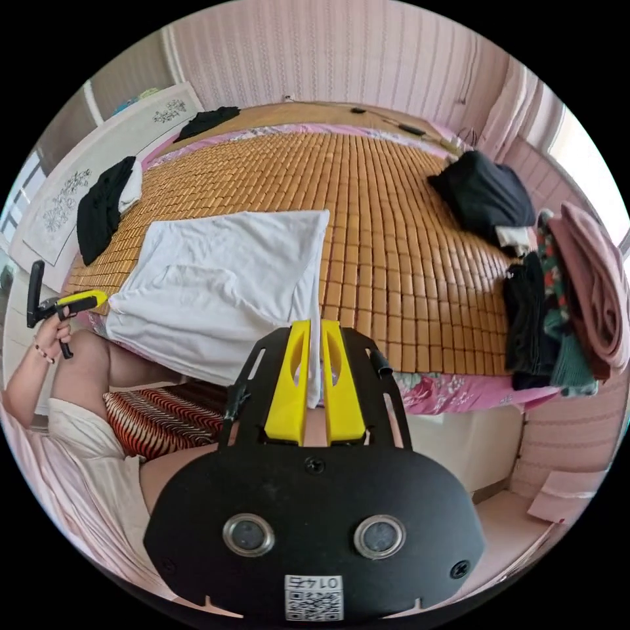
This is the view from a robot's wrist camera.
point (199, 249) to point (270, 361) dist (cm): 35
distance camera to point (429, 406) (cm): 25
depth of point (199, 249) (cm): 31
